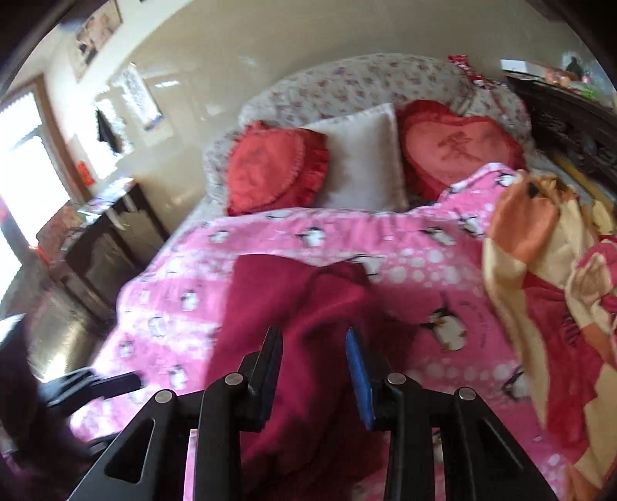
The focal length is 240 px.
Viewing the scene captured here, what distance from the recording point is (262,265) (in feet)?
0.800

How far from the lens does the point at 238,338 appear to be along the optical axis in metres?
0.210

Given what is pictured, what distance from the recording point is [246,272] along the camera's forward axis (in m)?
0.249

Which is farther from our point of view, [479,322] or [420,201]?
[420,201]

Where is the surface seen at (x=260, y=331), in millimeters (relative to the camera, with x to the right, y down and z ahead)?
(-45, 52, 206)

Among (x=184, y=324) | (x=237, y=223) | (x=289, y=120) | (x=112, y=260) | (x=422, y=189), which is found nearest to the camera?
(x=184, y=324)

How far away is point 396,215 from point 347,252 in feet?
0.344

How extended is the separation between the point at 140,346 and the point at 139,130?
1.506 meters

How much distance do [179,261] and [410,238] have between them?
41.5 cm

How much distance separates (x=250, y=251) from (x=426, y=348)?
30.0 centimetres

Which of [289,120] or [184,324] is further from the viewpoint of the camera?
[289,120]

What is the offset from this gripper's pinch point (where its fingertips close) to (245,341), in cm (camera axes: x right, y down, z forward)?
(-6.0, 2.6, 7.8)

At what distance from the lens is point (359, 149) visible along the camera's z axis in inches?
23.28

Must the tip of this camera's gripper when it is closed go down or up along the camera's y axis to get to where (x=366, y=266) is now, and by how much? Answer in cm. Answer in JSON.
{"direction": "up", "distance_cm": 4.4}

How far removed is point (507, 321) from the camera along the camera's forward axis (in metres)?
0.180

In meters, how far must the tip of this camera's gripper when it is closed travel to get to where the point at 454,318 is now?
0.160

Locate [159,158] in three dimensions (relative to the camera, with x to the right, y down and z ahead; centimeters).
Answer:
(-99.9, -75.9, 120.9)

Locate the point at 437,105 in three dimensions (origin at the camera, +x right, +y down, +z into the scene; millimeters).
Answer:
(406, -538, 539)

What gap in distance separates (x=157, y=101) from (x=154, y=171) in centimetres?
51.8

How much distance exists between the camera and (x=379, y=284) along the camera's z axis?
24.6 centimetres

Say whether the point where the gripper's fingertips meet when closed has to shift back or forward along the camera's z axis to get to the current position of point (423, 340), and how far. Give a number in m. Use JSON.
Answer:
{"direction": "forward", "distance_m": 0.081}

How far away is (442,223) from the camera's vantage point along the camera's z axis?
0.301 m

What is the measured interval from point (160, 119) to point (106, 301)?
120.6cm

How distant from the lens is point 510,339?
17.3 cm

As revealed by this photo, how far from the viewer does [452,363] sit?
0.188 m

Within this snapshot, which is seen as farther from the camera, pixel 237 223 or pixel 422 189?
pixel 422 189

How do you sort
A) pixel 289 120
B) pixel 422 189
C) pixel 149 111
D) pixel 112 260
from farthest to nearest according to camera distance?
1. pixel 112 260
2. pixel 149 111
3. pixel 289 120
4. pixel 422 189
